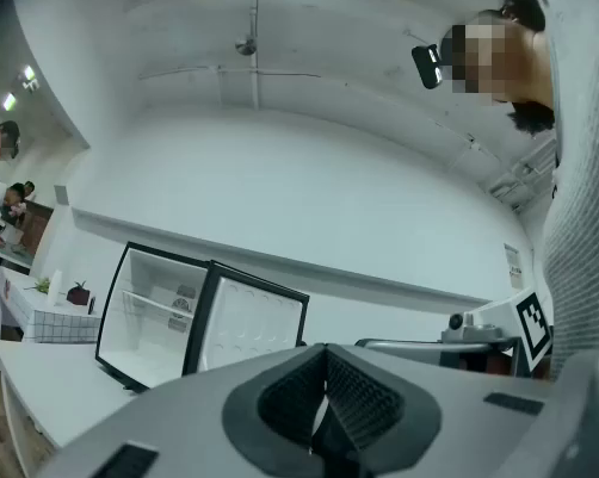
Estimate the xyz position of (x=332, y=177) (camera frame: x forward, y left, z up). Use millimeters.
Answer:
(1461, -264, 521)

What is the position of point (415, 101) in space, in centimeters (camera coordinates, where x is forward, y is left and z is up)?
(140.5, -112.9, 144.7)

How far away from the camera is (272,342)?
57.4 centimetres

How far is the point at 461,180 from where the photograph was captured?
1.72m

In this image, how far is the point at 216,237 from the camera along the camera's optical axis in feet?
3.84

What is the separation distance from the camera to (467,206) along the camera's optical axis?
1565 mm

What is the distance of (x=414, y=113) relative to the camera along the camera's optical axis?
140.5 cm

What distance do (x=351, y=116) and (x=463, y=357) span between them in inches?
83.59

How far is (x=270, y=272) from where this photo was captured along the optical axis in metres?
1.15

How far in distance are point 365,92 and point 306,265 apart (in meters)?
1.65

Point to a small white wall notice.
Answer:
(514,267)

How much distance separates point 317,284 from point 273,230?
464 millimetres

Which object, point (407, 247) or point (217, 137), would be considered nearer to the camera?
point (407, 247)

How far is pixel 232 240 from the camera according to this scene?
1.17 m

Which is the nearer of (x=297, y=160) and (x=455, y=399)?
(x=455, y=399)

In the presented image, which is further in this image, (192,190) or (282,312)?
(192,190)

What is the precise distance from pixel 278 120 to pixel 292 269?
1.51 m

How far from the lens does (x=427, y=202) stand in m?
1.49
